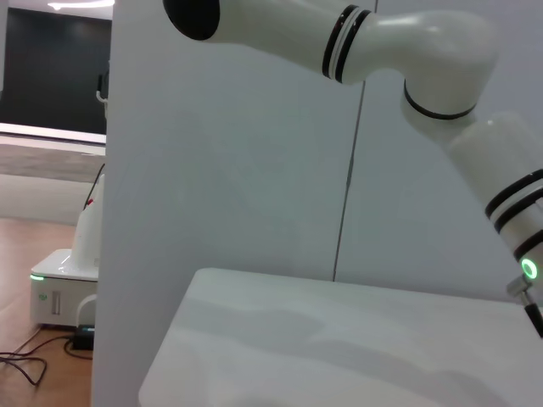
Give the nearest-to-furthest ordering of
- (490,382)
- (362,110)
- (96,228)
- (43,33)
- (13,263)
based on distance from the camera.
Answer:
(490,382) < (362,110) < (96,228) < (13,263) < (43,33)

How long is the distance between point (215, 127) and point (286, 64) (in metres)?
0.147

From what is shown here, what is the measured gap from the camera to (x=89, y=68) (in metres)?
6.089

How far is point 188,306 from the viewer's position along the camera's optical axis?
648 millimetres

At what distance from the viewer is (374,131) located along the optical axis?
0.806m

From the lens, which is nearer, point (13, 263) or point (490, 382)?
point (490, 382)

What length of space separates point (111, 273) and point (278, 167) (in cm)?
33.1

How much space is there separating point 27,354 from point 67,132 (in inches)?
188.97

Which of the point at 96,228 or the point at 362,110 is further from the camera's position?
the point at 96,228

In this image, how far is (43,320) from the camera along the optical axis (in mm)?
2173

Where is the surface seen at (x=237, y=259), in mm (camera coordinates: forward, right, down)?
(850, -67, 89)

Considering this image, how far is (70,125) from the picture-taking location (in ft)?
20.558

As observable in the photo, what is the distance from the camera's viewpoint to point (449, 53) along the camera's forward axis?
15.05 inches

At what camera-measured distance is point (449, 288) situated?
2.815 feet

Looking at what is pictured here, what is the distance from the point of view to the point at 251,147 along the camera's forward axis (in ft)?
2.660

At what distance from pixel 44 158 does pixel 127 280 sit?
5774 millimetres

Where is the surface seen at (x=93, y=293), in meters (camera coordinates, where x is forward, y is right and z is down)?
(2.147, -0.762, 0.368)

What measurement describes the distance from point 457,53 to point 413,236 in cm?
49.5

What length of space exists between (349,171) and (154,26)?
37.0cm

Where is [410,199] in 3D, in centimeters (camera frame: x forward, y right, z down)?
(82.8, 21.4, -0.9)

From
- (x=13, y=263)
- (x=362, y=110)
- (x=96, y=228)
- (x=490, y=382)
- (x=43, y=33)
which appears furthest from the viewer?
(x=43, y=33)

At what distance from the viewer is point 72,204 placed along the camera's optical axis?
419.9 cm

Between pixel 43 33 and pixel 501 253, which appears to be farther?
pixel 43 33
